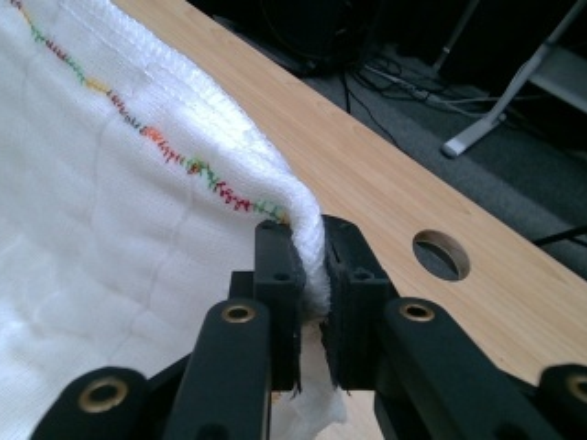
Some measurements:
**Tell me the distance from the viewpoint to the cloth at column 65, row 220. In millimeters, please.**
182 mm.

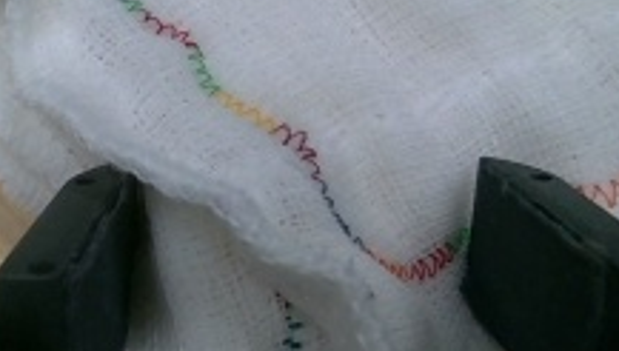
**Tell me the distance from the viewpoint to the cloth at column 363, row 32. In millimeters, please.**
116 mm.

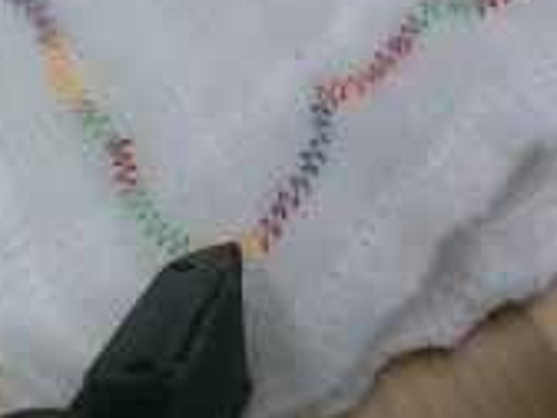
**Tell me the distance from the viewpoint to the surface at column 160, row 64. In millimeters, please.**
136 mm.

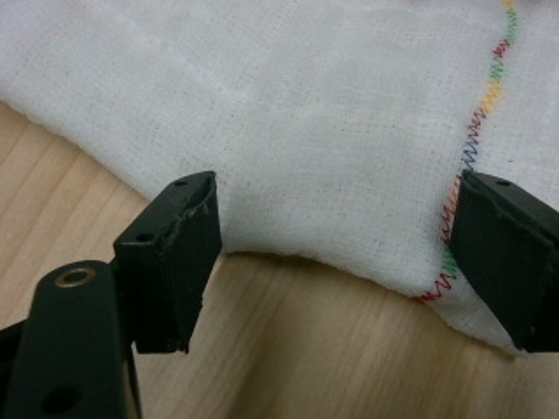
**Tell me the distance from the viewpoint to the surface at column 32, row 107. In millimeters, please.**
132 mm.

